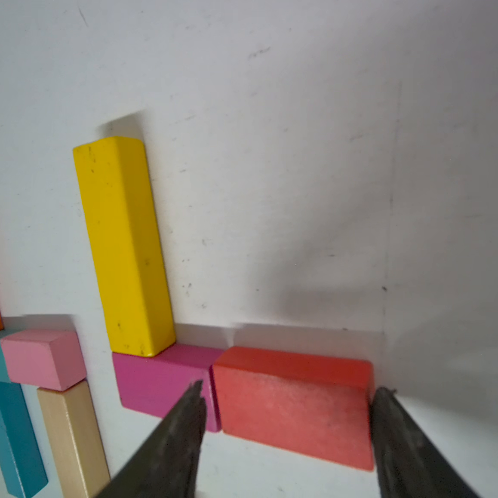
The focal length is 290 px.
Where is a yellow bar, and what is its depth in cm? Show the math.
Position in the image: (111, 161)
Opposite edges: (106, 138), (145, 356)
Span in the image = √((145 - 106)² + (356 - 138)²) = 221 px
True span ≈ 9.0 cm
Distance = focal length × true span / span in the image = 290 × 9.0 / 221 = 11.8 cm
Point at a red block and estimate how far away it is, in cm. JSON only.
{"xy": [292, 398], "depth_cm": 10.0}
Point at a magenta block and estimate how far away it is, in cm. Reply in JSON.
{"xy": [154, 380], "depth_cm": 13.2}
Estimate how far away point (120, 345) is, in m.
0.138
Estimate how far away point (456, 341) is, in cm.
9.1
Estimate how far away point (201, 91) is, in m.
0.113
